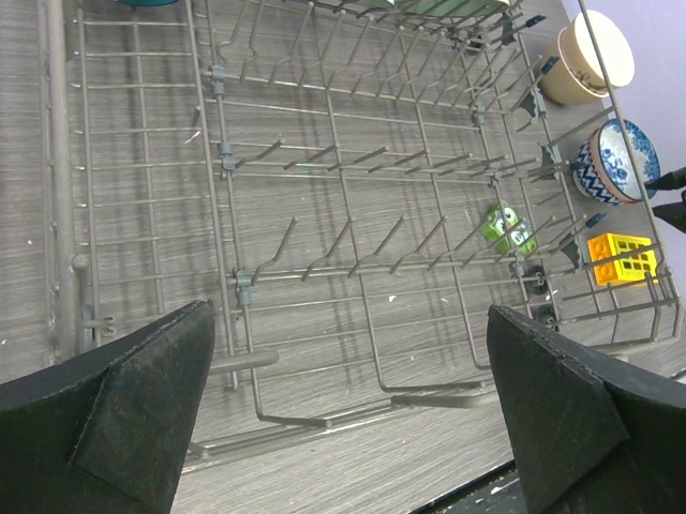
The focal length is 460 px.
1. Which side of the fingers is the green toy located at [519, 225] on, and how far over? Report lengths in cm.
right 18.6
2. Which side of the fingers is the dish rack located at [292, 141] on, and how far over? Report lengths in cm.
left 6.2
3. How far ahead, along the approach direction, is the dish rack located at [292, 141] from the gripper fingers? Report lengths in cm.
30.6
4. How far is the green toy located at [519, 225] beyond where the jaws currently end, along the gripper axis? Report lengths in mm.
283
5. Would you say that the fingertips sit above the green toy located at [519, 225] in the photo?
no
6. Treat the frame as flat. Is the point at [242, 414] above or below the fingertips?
below
